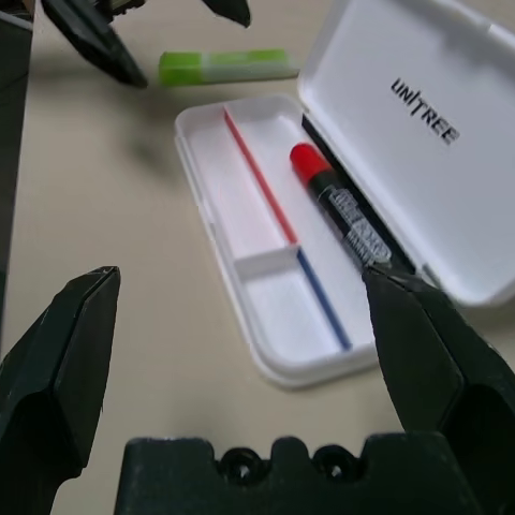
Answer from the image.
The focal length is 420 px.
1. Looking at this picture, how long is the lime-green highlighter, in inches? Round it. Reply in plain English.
It measures roughly 4 inches.
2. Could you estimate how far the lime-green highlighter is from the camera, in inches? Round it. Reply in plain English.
I'd say 13 inches.
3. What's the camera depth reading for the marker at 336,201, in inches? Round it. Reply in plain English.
Roughly 9 inches from the viewpoint.
